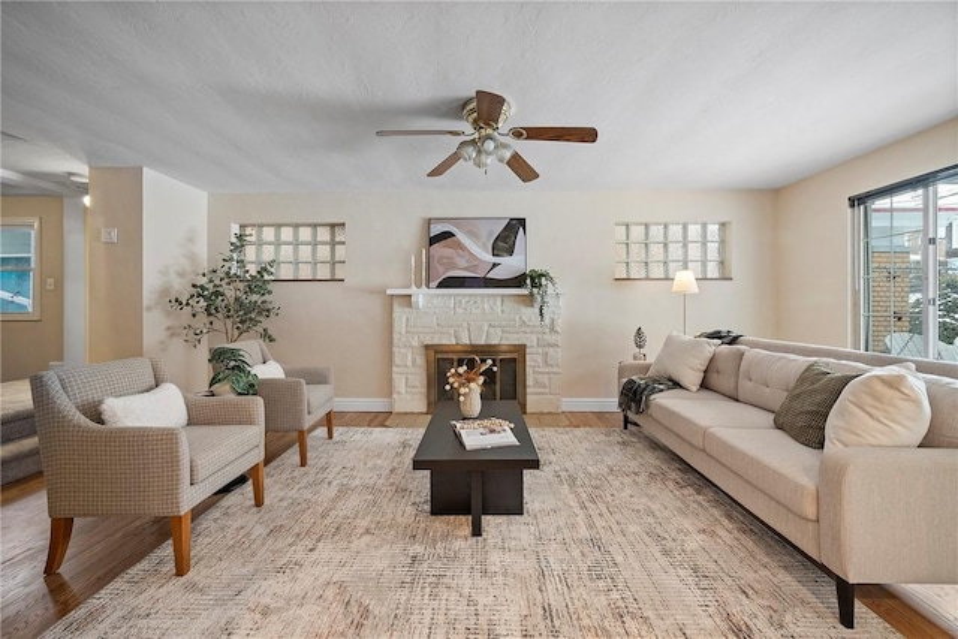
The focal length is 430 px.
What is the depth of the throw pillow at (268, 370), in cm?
328.7
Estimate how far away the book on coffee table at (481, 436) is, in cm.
230.9
